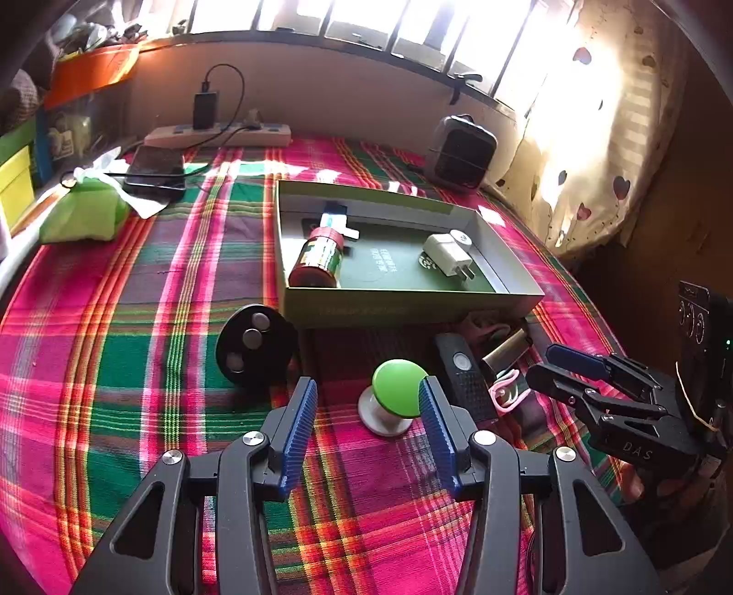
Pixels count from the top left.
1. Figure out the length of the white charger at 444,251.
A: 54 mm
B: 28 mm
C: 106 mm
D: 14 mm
A
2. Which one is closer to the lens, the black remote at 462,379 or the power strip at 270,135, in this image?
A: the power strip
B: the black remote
B
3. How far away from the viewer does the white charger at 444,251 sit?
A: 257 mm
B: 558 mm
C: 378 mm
A
